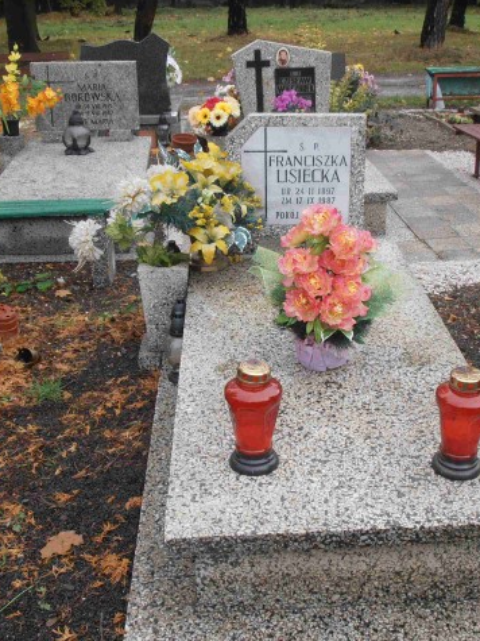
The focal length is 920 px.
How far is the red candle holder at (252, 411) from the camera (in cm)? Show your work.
Endpoints: (252, 360), (252, 476)
True size ≈ 27.8 cm
Apparent size = 476 - 360 = 116 px
Distance from the camera = focal length · true size / apparent size = 920 · 27.8 / 116 = 220.5 cm
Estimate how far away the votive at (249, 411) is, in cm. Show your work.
Endpoints: (252, 360), (252, 476)
True size ≈ 27.8 cm
Apparent size = 476 - 360 = 116 px
Distance from the camera = focal length · true size / apparent size = 920 · 27.8 / 116 = 220.5 cm
